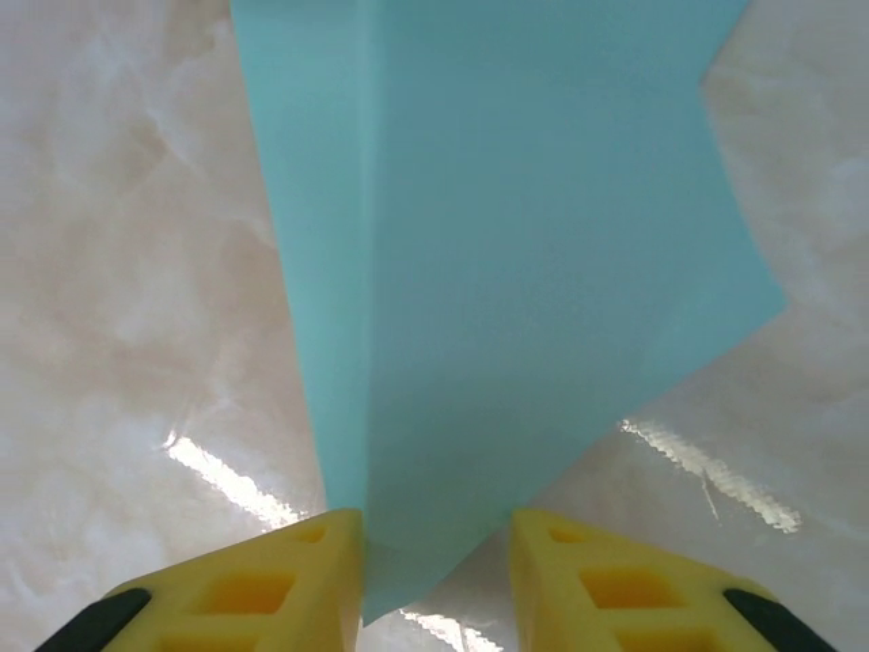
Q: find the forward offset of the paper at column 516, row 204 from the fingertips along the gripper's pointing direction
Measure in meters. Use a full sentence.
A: Along where the gripper points, the separation between its tips and the paper at column 516, row 204 is 0.038 m.
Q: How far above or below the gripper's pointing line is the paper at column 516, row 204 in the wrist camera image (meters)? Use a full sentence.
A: The up/down move of the end effector in its own frame that lines it up with the paper at column 516, row 204 is 0.049 m up.
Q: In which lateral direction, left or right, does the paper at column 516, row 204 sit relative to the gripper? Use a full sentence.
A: Relative to the gripper, the paper at column 516, row 204 is on the right.
